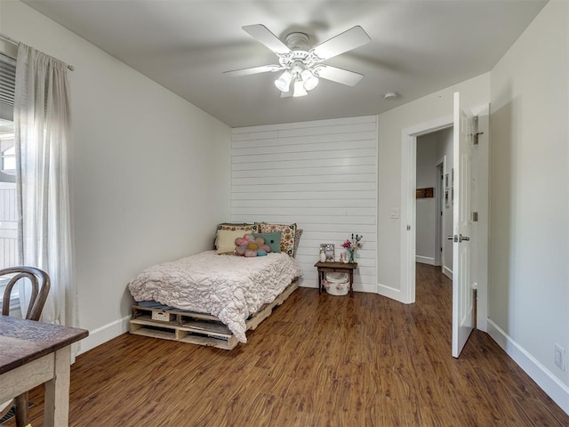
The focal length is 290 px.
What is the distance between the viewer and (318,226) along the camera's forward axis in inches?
171

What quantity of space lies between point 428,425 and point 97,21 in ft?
10.9

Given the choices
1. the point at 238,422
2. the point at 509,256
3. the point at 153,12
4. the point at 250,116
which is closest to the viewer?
the point at 238,422

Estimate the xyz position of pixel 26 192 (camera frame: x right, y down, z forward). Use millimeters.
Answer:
(-1647, -133, 1846)

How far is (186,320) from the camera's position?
266cm

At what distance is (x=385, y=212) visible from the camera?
3.95m

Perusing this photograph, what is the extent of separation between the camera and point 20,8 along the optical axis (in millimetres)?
1865

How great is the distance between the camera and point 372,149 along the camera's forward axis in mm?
4098

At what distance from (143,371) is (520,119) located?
336 cm

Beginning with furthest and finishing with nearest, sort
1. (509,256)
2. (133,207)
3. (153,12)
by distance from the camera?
(133,207) → (509,256) → (153,12)

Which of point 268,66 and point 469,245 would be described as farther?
point 469,245

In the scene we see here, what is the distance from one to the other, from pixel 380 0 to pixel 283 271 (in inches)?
110

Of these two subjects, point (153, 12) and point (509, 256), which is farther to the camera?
point (509, 256)

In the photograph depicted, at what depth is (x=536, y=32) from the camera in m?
1.97

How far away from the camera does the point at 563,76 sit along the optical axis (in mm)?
1733

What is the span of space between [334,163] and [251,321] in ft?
8.41

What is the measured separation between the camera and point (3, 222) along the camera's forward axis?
196cm

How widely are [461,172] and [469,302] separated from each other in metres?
1.23

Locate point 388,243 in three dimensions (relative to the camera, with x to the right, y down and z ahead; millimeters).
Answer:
(1403, 400, 3887)

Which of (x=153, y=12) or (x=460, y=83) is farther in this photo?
(x=460, y=83)

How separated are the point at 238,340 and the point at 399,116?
322 centimetres

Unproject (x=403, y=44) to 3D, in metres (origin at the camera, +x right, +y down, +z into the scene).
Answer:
(0.94, -1.34, 2.30)

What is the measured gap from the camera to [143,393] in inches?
72.3
